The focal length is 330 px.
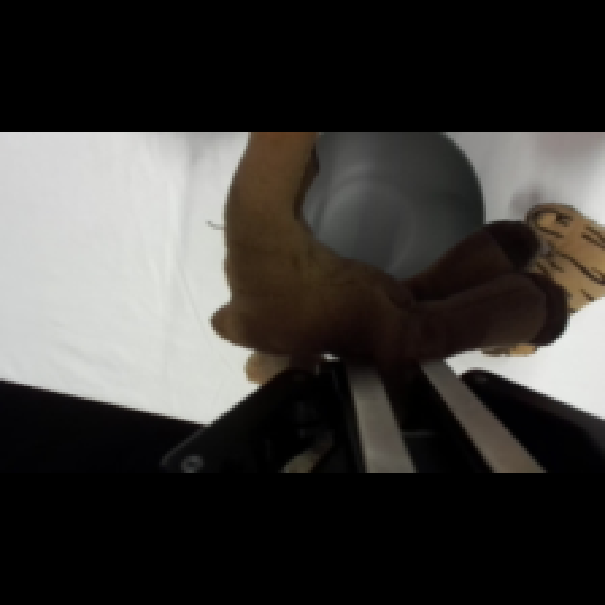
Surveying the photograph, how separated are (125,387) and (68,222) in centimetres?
19.4

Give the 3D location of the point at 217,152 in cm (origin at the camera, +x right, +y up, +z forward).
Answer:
(-8.3, 15.0, 31.6)

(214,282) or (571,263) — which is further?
(214,282)

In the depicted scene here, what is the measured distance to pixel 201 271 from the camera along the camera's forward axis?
34.7 cm

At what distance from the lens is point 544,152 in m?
0.295

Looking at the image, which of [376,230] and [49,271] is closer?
[376,230]

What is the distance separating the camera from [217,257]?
342 mm

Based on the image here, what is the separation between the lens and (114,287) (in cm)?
35.9

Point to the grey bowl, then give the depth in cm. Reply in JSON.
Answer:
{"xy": [398, 195], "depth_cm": 31.1}

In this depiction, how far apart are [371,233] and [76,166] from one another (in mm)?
304

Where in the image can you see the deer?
(352,290)

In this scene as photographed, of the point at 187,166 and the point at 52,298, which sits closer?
the point at 187,166

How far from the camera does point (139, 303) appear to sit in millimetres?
361

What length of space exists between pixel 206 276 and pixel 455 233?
248mm

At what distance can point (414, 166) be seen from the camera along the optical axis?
0.294 metres

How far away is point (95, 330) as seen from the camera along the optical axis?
1.225 feet

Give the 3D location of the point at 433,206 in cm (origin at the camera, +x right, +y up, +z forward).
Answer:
(12.0, 9.3, 30.3)

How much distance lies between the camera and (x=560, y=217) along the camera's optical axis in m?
0.254

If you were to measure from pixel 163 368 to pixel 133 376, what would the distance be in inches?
1.55
